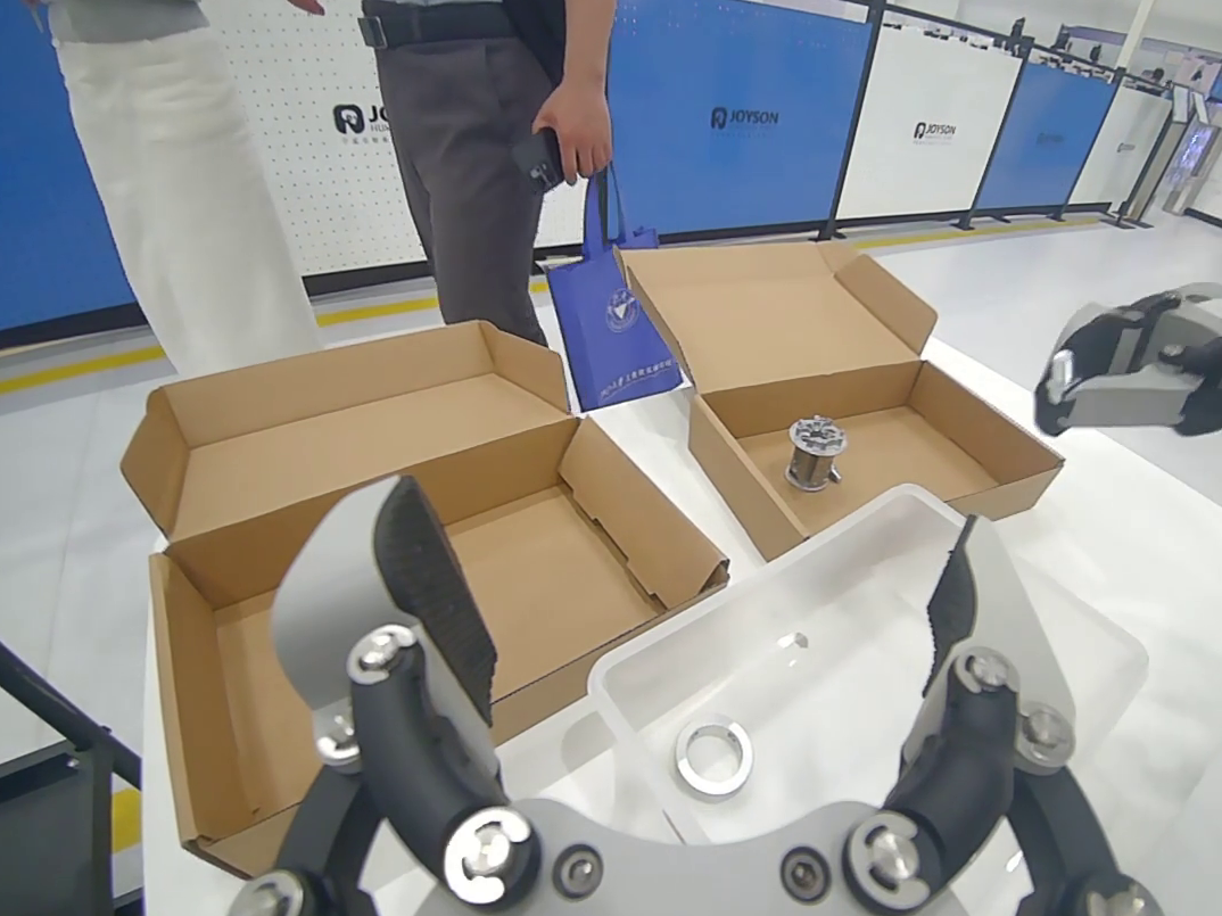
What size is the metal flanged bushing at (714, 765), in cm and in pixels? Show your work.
Actual size ≈ 5.1 cm
Edge pixels: (714, 716), (714, 800)
Apparent size = 800 − 716 = 84 px
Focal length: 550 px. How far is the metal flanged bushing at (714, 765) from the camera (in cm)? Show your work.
Depth = focal length × actual size / apparent size = 550 × 5.1 / 84 = 33.4 cm
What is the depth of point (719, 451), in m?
0.514
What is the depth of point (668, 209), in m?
2.220
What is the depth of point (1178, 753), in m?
0.377
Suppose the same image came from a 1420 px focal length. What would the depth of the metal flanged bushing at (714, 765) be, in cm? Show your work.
Depth = focal length × actual size / apparent size = 1420 × 5.1 / 84 = 86.2 cm
